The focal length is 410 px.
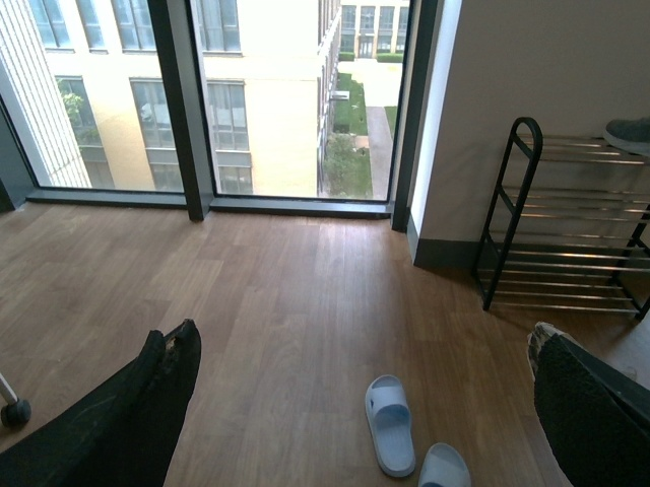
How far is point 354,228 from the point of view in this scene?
143.7cm

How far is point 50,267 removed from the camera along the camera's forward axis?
4.209ft

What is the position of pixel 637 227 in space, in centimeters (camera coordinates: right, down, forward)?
(83.9, -5.7, 107.7)

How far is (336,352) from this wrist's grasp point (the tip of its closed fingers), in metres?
0.903

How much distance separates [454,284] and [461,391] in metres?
0.365

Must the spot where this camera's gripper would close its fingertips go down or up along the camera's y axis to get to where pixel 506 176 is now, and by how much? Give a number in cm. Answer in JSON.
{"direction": "up", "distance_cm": 20.9}

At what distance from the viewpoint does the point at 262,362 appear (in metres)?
0.951

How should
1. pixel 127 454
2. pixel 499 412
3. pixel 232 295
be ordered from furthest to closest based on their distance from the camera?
pixel 232 295, pixel 499 412, pixel 127 454

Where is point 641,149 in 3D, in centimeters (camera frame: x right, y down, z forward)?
(67.4, -21.2, 85.5)

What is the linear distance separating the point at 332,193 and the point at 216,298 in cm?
64.8

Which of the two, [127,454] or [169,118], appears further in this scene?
[169,118]

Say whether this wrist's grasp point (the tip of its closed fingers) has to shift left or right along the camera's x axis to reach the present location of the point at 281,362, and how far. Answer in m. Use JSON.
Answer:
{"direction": "left", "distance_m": 0.110}

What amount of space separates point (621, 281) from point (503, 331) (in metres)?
0.443

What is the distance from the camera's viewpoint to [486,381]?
89.2 centimetres

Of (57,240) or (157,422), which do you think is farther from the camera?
(57,240)

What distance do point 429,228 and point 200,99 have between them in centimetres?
88.6

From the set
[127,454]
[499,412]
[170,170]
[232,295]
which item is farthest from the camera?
[170,170]

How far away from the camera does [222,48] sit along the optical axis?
4.320ft

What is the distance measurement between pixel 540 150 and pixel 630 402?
0.888m

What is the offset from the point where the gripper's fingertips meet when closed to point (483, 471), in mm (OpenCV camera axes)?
(285, 390, 641)

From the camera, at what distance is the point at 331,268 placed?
1.245 metres

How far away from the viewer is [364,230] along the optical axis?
142.4 centimetres

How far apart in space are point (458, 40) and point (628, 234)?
2.366ft

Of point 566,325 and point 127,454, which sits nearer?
point 127,454

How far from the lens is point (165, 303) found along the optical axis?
44.65 inches

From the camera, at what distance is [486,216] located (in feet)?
3.619

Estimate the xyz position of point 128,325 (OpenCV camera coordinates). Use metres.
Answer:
(-0.518, 0.201, 1.063)
